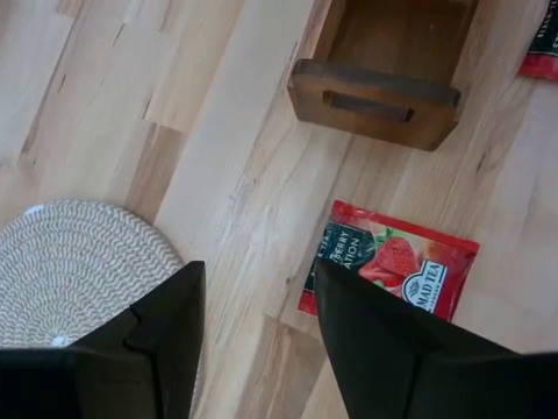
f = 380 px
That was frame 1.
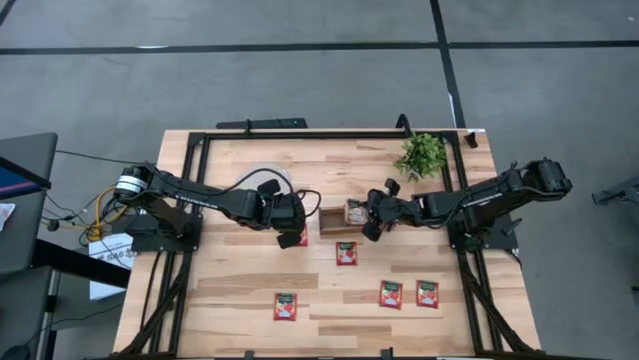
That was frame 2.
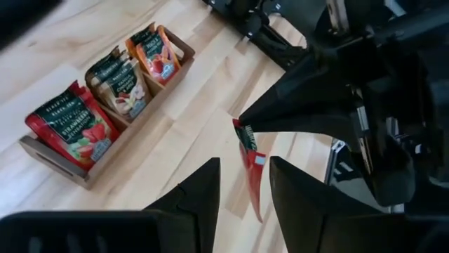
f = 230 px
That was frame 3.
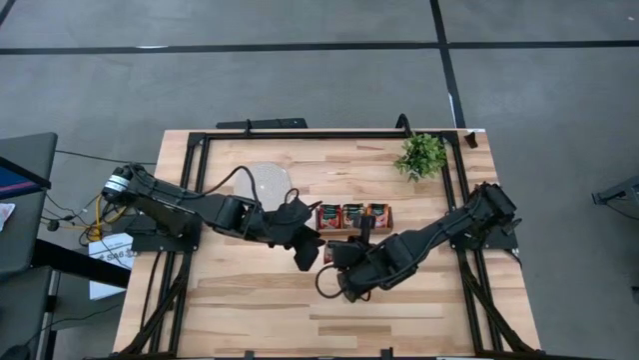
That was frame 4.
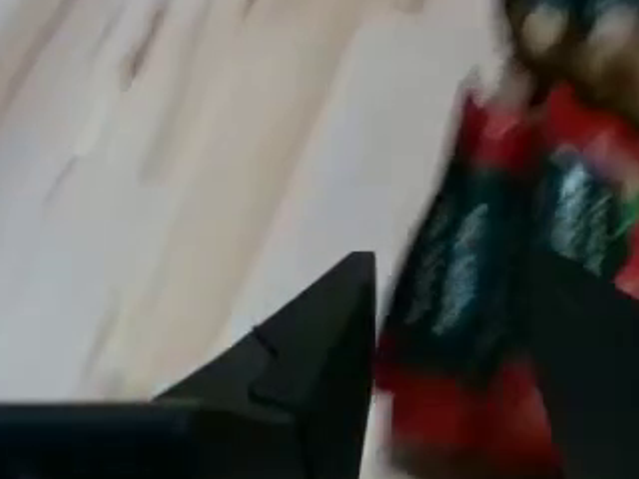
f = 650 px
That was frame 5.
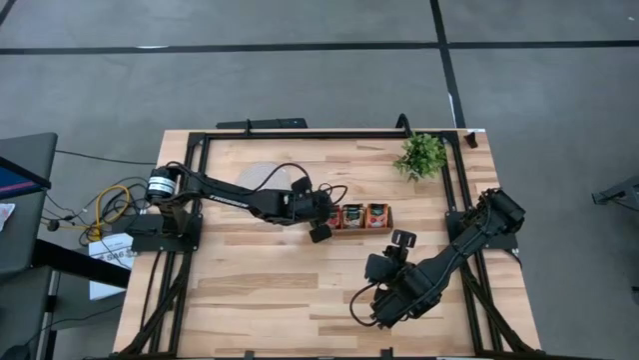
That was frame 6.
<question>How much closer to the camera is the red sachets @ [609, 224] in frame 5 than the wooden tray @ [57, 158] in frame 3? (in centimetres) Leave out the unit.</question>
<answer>9.4</answer>
